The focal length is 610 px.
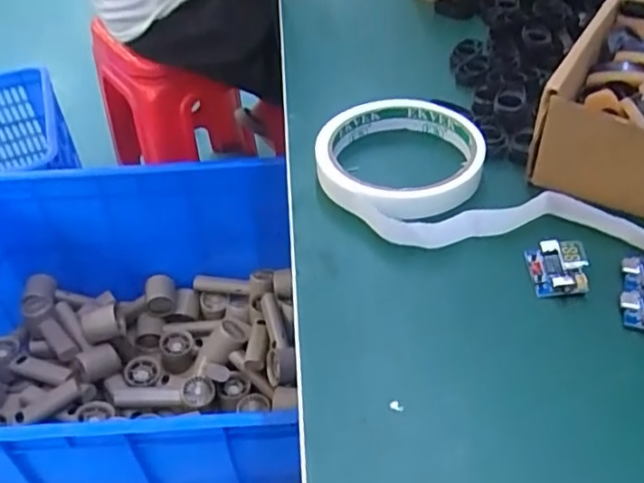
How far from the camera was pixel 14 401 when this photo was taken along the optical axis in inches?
36.53

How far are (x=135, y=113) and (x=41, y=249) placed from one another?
0.298 m

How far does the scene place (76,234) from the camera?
1.045 m

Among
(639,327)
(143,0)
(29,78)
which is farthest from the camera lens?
(29,78)

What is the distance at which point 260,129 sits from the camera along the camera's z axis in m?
1.355

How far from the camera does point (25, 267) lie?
107.8 centimetres

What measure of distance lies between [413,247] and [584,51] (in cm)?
14.1

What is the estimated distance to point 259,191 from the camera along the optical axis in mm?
994

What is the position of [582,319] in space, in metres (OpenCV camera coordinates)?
(0.114, 0.034, 0.267)

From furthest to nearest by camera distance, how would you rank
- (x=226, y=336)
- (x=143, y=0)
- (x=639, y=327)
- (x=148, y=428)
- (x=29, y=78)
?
(x=29, y=78) → (x=226, y=336) → (x=143, y=0) → (x=148, y=428) → (x=639, y=327)

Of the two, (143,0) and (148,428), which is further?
(143,0)

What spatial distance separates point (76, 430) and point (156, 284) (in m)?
0.449

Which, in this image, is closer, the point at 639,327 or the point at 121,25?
the point at 639,327

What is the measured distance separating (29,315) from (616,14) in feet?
3.345

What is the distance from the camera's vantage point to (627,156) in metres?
0.284

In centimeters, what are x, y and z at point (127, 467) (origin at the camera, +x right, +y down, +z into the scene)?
(-22.8, 26.4, 71.5)

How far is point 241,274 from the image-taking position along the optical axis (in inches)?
44.33

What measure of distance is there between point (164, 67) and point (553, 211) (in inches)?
32.12

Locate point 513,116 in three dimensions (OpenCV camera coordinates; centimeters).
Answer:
(11.1, -7.3, 35.6)

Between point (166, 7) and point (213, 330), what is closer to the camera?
point (166, 7)

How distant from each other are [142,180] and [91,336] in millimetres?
264

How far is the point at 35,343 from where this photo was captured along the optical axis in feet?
3.293

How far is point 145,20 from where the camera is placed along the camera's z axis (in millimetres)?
909
